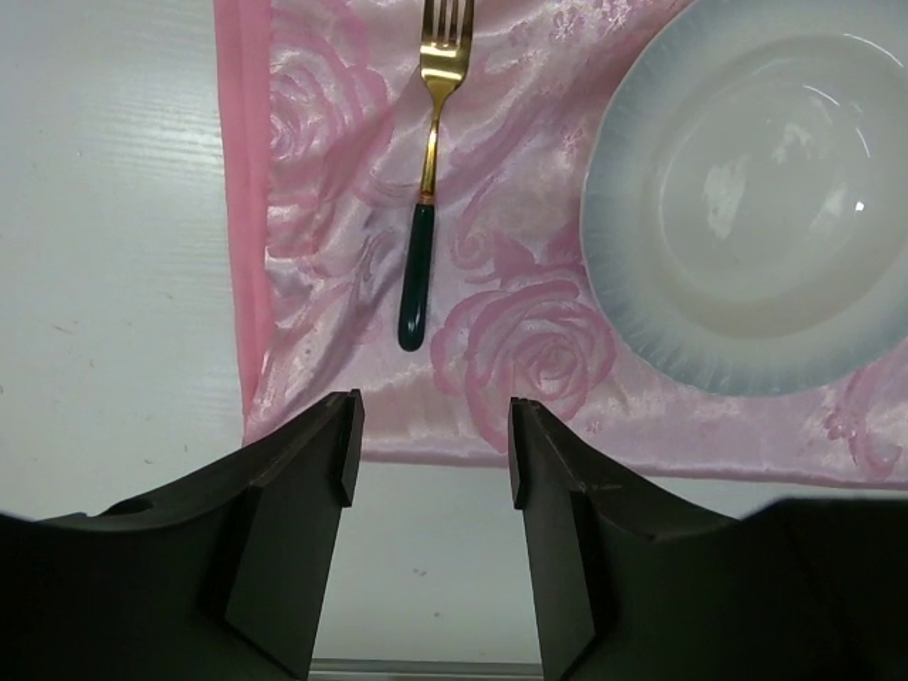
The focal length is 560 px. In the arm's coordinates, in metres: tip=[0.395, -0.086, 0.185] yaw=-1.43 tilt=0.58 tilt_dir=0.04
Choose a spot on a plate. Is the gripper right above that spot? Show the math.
Plate: at (745, 219)
Going straight down, the gripper lands at: (424, 287)
Error right in the picture ≈ 0.174 m
Error up in the picture ≈ 0.037 m
Picture right, in the arm's axes = (cos(yaw), sin(yaw)) = (cos(-1.43), sin(-1.43)) = (0.140, -0.990)
Picture up, in the arm's axes = (-sin(yaw), cos(yaw)) = (0.990, 0.140)
Move = error right × picture right + error up × picture up = 0.174 × (0.140, -0.990) + 0.037 × (0.990, 0.140) = (0.061, -0.167) m
New position = tip + move = (0.395, -0.086) + (0.061, -0.167) = (0.456, -0.253) m
Distance to move = √(0.061² + (-0.167)²) = 0.178 m
Lined up (within 0.02 m)? 0.178 ≥ 0.02, so no
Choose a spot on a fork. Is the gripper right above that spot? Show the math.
Fork: at (446, 46)
Going straight down, the gripper lands at: (424, 287)
Error right in the picture ≈ 0.012 m
Error up in the picture ≈ 0.118 m
Picture right, in the arm's axes = (cos(yaw), sin(yaw)) = (cos(-1.43), sin(-1.43)) = (0.140, -0.990)
Picture up, in the arm's axes = (-sin(yaw), cos(yaw)) = (0.990, 0.140)
Move = error right × picture right + error up × picture up = 0.012 × (0.140, -0.990) + 0.118 × (0.990, 0.140) = (0.118, 0.005) m
New position = tip + move = (0.395, -0.086) + (0.118, 0.005) = (0.513, -0.081) m
Distance to move = √(0.118² + 0.005²) = 0.118 m
Lined up (within 0.02 m)? 0.118 ≥ 0.02, so no
